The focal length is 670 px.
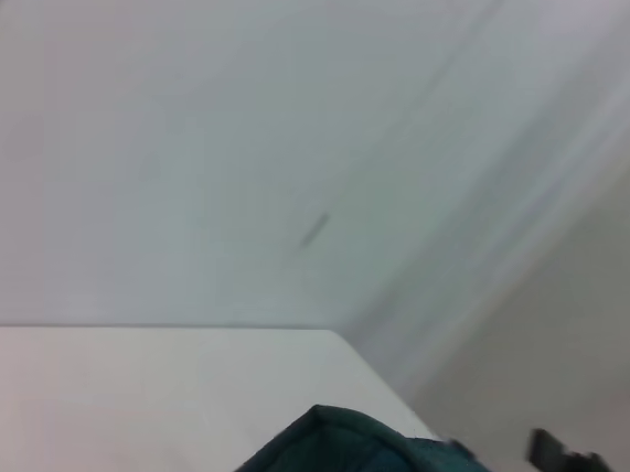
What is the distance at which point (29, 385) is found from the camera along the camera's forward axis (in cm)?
40.4

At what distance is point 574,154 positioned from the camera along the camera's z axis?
3.557 ft

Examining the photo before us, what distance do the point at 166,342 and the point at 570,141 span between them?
718mm

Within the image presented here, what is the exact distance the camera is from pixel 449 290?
1139mm

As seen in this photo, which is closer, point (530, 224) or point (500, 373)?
point (530, 224)

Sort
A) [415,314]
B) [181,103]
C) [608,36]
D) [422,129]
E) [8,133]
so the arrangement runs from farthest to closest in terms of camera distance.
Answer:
[415,314] > [608,36] > [422,129] > [181,103] > [8,133]

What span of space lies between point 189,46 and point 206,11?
2.2 cm

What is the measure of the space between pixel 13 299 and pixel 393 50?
1.041 ft

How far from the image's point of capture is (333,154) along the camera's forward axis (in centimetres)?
55.6

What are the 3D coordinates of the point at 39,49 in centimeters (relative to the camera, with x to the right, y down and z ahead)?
(-12.6, -8.6, 31.3)

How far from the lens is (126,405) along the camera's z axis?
45.4 cm

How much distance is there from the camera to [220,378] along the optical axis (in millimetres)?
570

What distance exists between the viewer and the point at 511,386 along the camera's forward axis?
5.102 feet

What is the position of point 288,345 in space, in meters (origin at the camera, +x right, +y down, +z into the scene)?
(-0.029, 0.119, 0.727)

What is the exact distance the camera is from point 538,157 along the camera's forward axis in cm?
95.2

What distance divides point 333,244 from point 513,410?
105.2 centimetres

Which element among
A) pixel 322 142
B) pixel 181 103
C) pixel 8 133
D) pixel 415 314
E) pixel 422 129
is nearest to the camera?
pixel 8 133

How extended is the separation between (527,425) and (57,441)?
1.352 metres

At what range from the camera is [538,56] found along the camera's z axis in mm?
706

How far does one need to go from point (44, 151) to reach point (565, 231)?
136.1 cm

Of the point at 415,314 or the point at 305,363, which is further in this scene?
the point at 415,314

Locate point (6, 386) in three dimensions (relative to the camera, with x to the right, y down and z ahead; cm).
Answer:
(-17.7, 8.7, 39.0)

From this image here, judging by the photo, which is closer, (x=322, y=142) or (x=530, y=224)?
(x=322, y=142)
